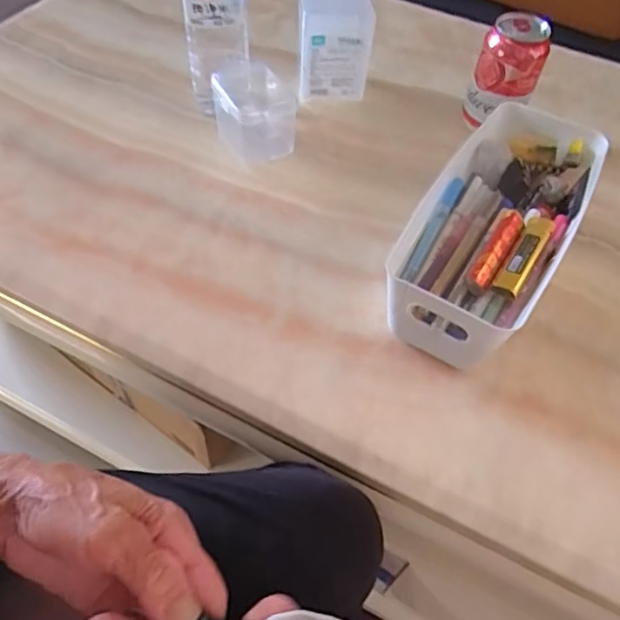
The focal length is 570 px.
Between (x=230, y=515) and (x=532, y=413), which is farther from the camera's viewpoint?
(x=532, y=413)

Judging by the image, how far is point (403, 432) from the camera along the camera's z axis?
0.42 meters

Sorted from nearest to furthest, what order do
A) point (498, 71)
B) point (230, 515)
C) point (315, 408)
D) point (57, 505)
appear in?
point (57, 505) → point (230, 515) → point (315, 408) → point (498, 71)

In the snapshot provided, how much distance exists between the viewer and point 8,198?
537 mm

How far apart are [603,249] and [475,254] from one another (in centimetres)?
17.8

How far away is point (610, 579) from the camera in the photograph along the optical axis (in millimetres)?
370

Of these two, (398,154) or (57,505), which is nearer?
(57,505)

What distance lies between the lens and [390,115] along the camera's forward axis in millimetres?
653

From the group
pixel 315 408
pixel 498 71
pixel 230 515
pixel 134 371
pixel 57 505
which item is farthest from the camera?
pixel 498 71

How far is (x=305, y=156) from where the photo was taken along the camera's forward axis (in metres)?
0.59

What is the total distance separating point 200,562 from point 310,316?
0.759ft

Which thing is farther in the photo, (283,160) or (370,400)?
(283,160)

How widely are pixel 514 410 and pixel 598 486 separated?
0.247 feet

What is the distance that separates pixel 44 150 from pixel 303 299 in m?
0.32

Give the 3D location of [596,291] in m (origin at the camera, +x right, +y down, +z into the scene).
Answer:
(0.253, -0.017, 0.507)

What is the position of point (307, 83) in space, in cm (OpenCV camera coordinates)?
(-0.2, -25.7, 64.5)

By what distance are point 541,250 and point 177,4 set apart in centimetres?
60.5

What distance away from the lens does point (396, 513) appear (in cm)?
43.5

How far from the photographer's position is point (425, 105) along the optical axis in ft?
2.19

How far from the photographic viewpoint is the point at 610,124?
66.7 centimetres

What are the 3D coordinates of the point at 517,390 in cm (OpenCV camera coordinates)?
(16.3, 6.3, 45.0)

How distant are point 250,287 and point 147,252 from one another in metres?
0.10

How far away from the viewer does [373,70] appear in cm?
68.4
